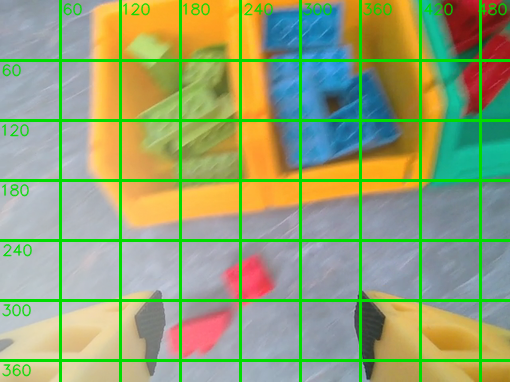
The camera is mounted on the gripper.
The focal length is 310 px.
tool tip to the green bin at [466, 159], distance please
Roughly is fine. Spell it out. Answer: Twenty centimetres
